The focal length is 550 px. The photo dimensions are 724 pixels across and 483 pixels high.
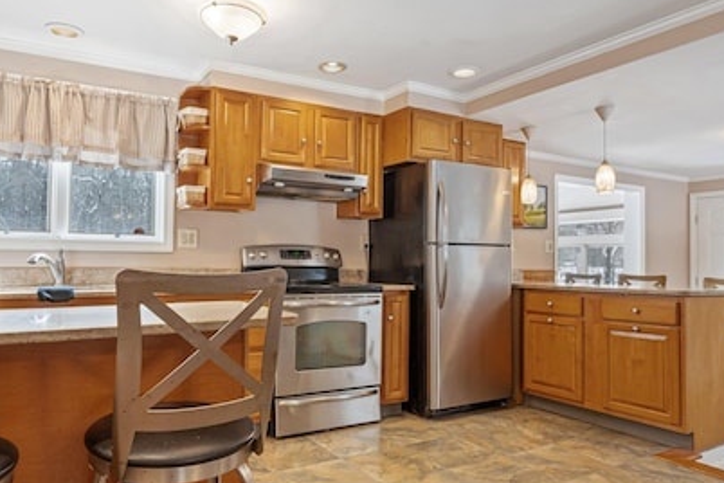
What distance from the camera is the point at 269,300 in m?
1.32

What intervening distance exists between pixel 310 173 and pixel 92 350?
7.85 feet

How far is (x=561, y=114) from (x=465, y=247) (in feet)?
4.18

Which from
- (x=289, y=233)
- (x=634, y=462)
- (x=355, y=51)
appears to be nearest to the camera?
(x=634, y=462)

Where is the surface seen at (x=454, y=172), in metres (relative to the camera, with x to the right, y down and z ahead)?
(0.65, -0.48, 3.93)

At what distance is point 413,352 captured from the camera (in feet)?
12.9

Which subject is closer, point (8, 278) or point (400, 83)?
point (8, 278)

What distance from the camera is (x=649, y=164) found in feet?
20.3

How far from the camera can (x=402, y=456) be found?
2942 millimetres

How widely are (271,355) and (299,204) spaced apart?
290 centimetres

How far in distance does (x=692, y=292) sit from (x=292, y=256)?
2513mm

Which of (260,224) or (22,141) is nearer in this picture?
(22,141)

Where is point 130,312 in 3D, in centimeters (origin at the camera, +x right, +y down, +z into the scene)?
(-47, 15, 109)

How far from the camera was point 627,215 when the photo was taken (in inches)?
258

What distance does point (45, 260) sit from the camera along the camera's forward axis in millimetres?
3130

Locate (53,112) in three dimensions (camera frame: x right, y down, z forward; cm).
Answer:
(-185, -76, 328)

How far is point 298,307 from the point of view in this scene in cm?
338

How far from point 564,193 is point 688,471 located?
4.73m

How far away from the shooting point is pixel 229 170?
3583mm

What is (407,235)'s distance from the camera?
158 inches

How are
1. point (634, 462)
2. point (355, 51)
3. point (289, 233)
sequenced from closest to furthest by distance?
point (634, 462) → point (355, 51) → point (289, 233)

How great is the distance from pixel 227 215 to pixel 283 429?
1553 mm

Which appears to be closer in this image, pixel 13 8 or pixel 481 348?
pixel 13 8
